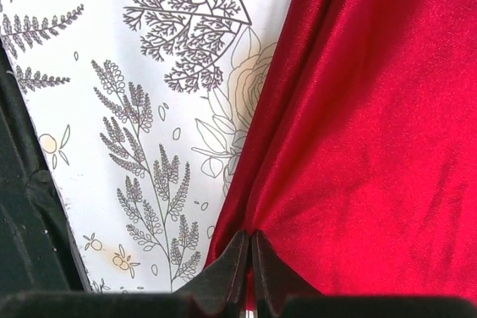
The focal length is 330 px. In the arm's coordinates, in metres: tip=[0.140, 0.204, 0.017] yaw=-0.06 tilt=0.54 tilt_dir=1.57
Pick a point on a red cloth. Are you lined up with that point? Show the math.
Red cloth: pixel (380, 176)
Where the gripper would land: (250, 231)
Gap right in the picture ≈ 0.055 m
Gap up in the picture ≈ 0.028 m
Picture right, in the arm's axes = (cos(yaw), sin(yaw)) = (cos(-0.06), sin(-0.06)) = (0.998, -0.060)
Picture up, in the arm's axes = (-sin(yaw), cos(yaw)) = (0.060, 0.998)
Move = gap right × picture right + gap up × picture up = 0.055 × (0.998, -0.060) + 0.028 × (0.060, 0.998) = (0.057, 0.025) m
Target = tip + move = (0.140, 0.204) + (0.057, 0.025) = (0.197, 0.229) m
Distance to move = √(0.057² + 0.025²) = 0.062 m
Lined up (within 0.02 m)? 0.062 ≥ 0.02, so no
